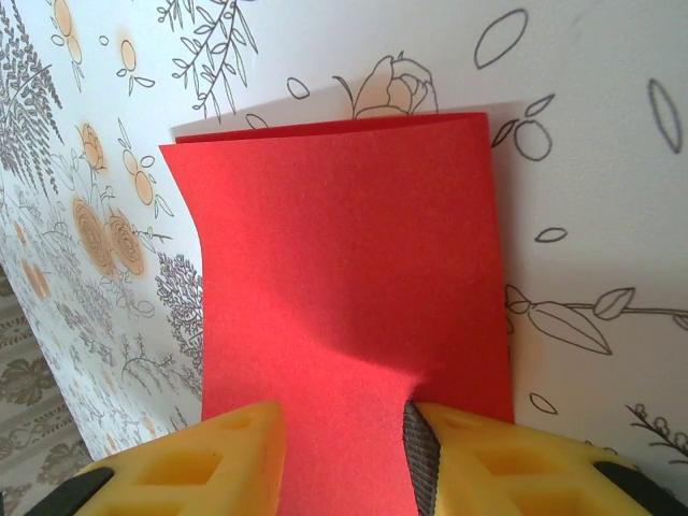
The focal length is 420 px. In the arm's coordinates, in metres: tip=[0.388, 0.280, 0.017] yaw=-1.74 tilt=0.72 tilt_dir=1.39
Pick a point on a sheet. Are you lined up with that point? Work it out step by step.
Sheet: pixel (344, 270)
Going straight down, the gripper lands at: (371, 400)
Gap right in the picture: about -0.008 m
Gap up in the picture: about 0.032 m
Picture right, in the arm's axes = (cos(yaw), sin(yaw)) = (cos(-1.74), sin(-1.74)) = (-0.168, -0.986)
Picture up, in the arm's axes = (-sin(yaw), cos(yaw)) = (0.986, -0.168)
Move = gap right * picture right + gap up * picture up = -0.008 * (-0.168, -0.986) + 0.032 * (0.986, -0.168) = (0.033, 0.003) m
Target = tip + move = (0.388, 0.280) + (0.033, 0.003) = (0.421, 0.283) m
Distance to move = sqrt(0.033^2 + 0.003^2) = 0.033 m
Lined up (within 0.02 m)? 0.033 >= 0.02, so no
